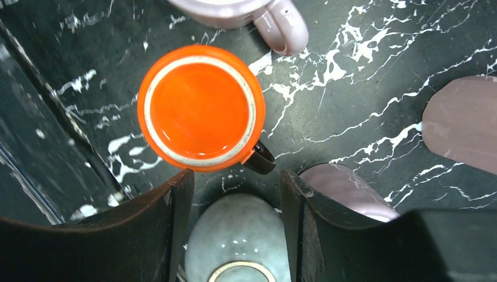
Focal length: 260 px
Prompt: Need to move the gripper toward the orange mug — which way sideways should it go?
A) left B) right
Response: A

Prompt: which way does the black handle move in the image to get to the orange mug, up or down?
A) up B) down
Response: A

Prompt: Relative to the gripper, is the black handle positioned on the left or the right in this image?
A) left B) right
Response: B

